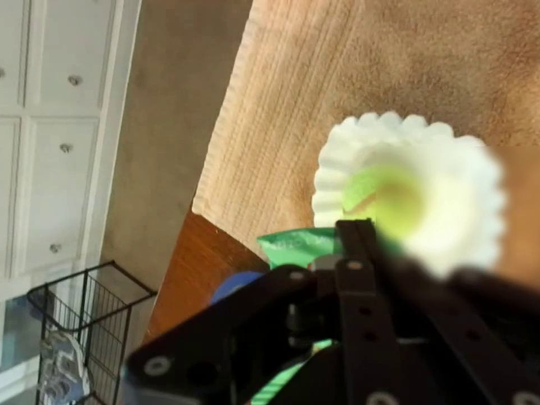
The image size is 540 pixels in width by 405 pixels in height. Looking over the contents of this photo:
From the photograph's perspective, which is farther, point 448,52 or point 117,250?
point 117,250

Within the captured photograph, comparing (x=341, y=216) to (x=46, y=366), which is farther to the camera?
(x=46, y=366)

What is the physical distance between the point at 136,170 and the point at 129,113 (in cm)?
23.0

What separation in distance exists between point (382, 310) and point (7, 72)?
1517 mm

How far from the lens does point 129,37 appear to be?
5.127 ft

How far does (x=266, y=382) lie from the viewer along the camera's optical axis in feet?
0.363

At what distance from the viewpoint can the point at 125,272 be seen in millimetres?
1845

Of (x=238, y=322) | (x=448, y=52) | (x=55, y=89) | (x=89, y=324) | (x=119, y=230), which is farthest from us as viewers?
(x=119, y=230)

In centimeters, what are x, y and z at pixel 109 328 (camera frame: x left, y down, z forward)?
(71.6, 56.2, 185.5)

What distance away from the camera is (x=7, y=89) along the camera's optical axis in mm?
1314

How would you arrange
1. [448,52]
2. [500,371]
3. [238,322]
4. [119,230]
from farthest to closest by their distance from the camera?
1. [119,230]
2. [448,52]
3. [238,322]
4. [500,371]

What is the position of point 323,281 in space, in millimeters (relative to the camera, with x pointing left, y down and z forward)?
(-16, 24, 126)

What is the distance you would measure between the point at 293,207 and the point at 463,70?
0.188 metres

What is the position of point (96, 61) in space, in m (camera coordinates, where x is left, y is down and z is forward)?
(0.627, -0.512, 1.506)

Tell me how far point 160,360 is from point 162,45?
1.593 metres

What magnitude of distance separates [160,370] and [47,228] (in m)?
1.799

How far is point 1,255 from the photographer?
5.108 ft

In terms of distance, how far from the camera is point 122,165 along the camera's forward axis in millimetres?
1748

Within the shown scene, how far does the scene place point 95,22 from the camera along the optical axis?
1.438 meters

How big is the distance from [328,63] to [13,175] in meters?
1.442

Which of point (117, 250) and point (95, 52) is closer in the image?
point (95, 52)

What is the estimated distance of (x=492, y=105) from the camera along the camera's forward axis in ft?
0.978

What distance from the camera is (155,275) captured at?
5.750ft
